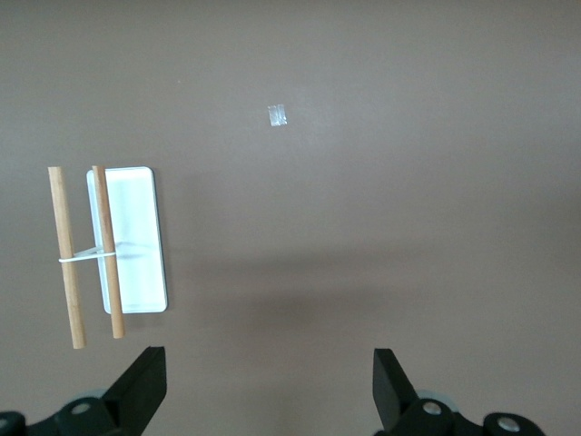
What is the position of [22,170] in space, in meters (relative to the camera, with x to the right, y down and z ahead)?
(-0.447, -0.085, 0.575)

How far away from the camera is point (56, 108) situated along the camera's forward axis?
0.56m

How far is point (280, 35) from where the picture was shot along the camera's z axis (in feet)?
1.76

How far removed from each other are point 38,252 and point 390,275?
592mm

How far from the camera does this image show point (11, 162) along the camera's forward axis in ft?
1.88

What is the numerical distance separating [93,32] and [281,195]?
15.31 inches

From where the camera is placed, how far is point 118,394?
0.373 ft

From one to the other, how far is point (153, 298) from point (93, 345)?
146 millimetres

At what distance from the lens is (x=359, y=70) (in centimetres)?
53.8

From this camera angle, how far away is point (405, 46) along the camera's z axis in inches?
20.93

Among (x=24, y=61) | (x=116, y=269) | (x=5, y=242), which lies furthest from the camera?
(x=5, y=242)

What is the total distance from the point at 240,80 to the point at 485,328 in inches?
22.27

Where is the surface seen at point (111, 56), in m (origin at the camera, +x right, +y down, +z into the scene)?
(-0.287, -0.260, 0.549)

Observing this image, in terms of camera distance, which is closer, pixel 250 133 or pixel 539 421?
pixel 250 133

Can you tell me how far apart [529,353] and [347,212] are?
0.39 meters

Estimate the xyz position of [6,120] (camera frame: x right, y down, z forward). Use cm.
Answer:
(-46.5, -16.5, 56.6)

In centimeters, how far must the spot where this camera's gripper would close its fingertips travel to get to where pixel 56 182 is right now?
41.5

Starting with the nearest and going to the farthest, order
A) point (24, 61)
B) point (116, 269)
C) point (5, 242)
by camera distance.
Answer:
1. point (116, 269)
2. point (24, 61)
3. point (5, 242)

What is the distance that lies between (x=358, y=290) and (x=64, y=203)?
443mm

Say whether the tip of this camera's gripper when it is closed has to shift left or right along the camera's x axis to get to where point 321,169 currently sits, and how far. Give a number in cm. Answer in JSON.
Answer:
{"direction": "right", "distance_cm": 5.5}

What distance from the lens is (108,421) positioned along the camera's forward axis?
9.6 cm

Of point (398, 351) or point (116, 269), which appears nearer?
point (116, 269)

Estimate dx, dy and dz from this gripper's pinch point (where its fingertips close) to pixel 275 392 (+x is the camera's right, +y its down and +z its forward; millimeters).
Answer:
(-21, 234, 442)

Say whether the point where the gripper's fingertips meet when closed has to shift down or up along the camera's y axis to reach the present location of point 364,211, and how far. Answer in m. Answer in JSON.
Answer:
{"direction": "up", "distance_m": 0.079}

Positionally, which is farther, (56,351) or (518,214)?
(56,351)

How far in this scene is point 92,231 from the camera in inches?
23.01

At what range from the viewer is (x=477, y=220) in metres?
0.56
